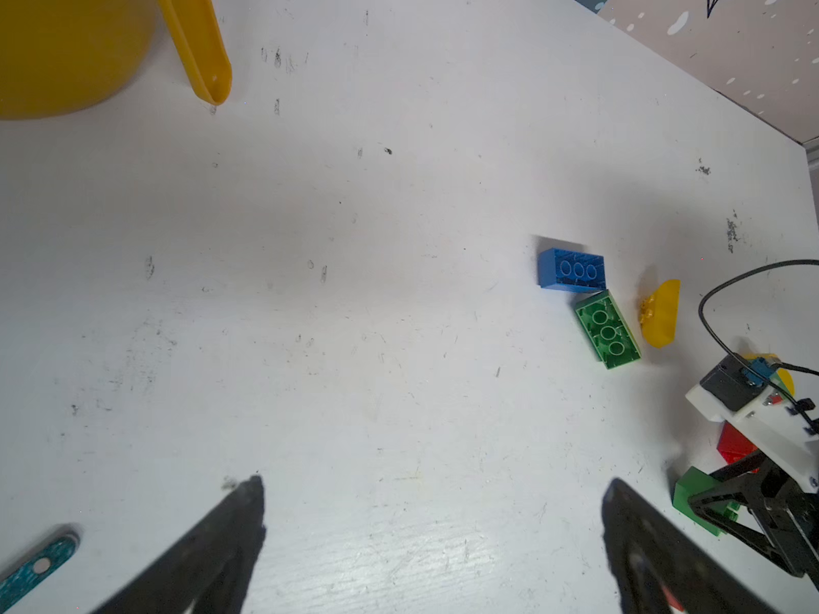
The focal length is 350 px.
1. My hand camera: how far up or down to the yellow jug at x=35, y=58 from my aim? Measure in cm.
10.9 up
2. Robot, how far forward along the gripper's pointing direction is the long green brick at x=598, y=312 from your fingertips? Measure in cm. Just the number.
22.3
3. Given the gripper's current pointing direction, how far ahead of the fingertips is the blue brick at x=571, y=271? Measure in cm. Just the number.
22.8
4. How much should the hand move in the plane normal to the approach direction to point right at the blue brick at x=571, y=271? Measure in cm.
12.8 to the right and 3.2 down
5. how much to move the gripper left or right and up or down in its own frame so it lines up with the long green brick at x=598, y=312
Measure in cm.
15.8 to the right and 6.8 down
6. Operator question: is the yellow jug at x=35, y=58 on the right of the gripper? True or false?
false
